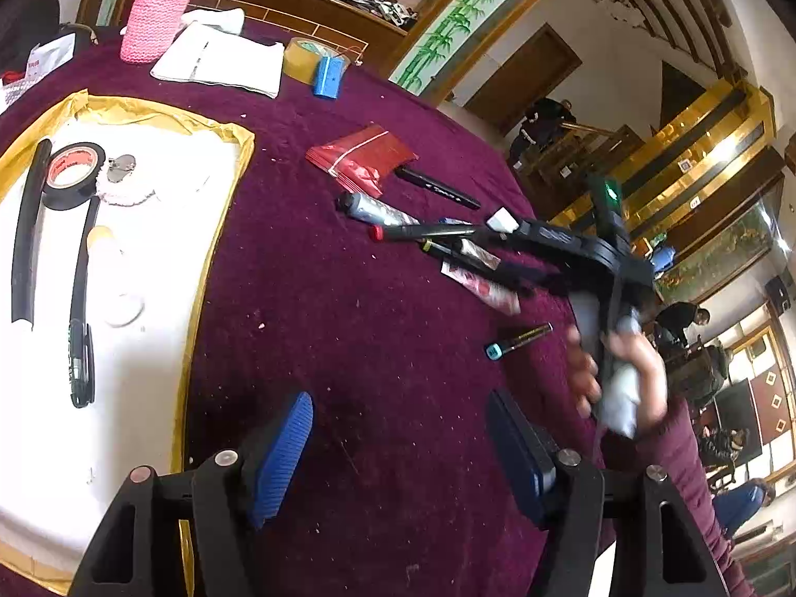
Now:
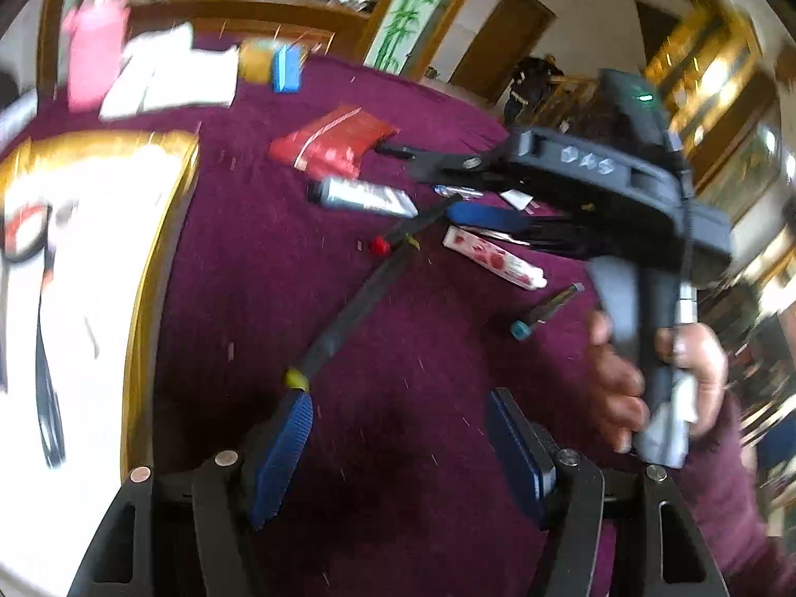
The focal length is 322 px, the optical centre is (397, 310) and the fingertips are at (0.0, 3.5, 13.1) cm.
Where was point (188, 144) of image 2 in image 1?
[245, 138]
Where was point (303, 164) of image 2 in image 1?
[336, 175]
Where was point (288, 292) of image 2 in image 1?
[312, 289]
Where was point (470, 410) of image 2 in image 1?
[449, 415]
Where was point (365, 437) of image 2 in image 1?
[360, 435]
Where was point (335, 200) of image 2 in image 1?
[362, 213]
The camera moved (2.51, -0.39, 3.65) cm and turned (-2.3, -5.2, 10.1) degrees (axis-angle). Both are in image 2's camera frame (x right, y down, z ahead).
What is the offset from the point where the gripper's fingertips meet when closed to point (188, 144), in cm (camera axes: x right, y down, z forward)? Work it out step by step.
Match in image 1: (245, 138)
Lens distortion: too large to triangulate
Estimated depth ≈ 16.4 cm
Right of the camera ≈ -14.3 cm
Down from the camera ≈ -11.4 cm
Offset = (right, down, depth) - fingertips = (-14.3, -11.4, 16.4) - (0.0, 3.5, 13.1) = (-14.3, -14.9, 3.3) cm
Between the fingers? no
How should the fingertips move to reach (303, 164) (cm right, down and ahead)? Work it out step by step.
Match in image 1: (336, 175)
Lens distortion: large, but it mostly cancels out here
Without the rotation = (336, 175) rotated by (2.3, 5.2, -10.1) degrees = (341, 172)
Disparity in x = 341 - 303 = 38 px
Pixels from centre = 341 - 397 = -56 px
Depth = (focal length · move right - pixels from centre · move ahead) / disparity = (322 · 2.51 - (-56) · 3.65) / 38 = (808.22 - (-204.4)) / 38 = 1012.62 / 38 = 26.6 cm
Right of the camera ≈ -8.6 cm
Down from the camera ≈ -13.5 cm
Offset = (right, down, depth) - fingertips = (-8.6, -13.5, 26.6) - (0.0, 3.5, 13.1) = (-8.6, -17.0, 13.5) cm
Between the fingers? no
